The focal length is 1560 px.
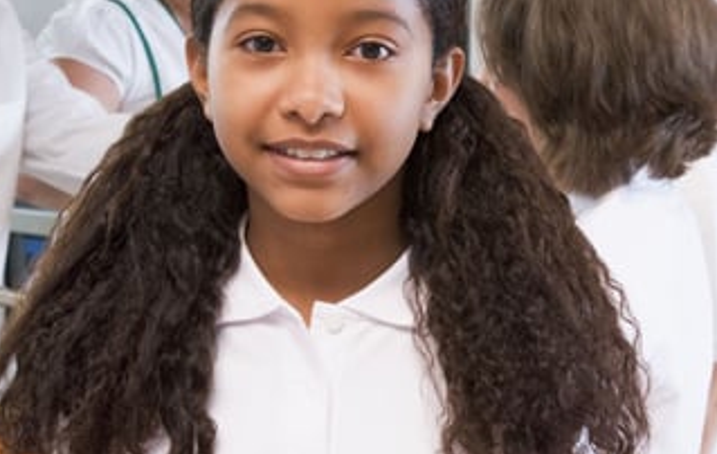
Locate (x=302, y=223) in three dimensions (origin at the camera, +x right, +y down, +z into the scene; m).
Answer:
(-0.04, 0.00, 1.08)

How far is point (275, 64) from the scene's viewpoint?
0.98 meters

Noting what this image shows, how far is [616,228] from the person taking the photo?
162cm

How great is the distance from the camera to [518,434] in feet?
3.38

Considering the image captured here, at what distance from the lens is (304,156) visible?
97 cm

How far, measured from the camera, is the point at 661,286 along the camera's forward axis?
1.57m

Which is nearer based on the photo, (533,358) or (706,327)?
(533,358)

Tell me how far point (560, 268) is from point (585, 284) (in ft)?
0.08

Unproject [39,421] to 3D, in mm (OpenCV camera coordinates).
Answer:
(-216, 133, 1086)

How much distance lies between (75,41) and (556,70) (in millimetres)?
1078

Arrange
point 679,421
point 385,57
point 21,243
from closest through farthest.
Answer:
point 385,57, point 679,421, point 21,243

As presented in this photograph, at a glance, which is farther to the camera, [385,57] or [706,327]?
[706,327]

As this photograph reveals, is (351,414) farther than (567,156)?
No

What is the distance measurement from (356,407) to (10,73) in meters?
1.25

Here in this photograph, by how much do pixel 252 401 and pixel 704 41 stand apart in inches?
34.2

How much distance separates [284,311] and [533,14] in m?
0.73

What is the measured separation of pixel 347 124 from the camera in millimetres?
969

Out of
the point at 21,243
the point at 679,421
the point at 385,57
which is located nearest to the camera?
the point at 385,57

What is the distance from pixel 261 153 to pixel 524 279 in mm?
222

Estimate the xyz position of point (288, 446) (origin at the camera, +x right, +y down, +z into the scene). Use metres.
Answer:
(-0.05, 0.15, 1.04)

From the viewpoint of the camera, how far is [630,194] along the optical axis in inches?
65.6

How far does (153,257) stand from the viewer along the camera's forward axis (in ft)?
3.61

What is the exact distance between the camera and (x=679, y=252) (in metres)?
1.65
